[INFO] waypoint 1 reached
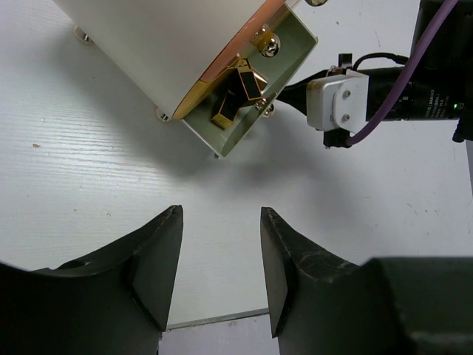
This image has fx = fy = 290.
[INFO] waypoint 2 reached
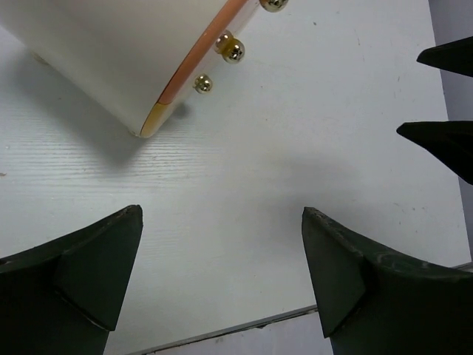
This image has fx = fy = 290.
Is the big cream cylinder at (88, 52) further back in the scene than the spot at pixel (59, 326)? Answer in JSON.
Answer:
{"result": true}
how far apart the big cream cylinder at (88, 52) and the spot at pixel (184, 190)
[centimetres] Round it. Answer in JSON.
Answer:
{"result_cm": 22}
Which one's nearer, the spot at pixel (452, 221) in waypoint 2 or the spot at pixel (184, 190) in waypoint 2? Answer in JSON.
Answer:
{"result": "spot at pixel (184, 190) in waypoint 2"}
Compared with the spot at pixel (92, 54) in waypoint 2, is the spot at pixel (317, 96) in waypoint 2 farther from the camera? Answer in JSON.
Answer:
{"result": true}
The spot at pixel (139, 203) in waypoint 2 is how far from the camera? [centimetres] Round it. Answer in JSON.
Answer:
{"result_cm": 35}
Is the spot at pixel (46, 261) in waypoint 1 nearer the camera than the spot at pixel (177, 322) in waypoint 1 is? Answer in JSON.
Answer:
{"result": true}
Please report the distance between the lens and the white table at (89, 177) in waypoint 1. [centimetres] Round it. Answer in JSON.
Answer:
{"result_cm": 33}
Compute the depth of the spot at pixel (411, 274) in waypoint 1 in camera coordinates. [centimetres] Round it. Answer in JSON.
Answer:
{"result_cm": 3}
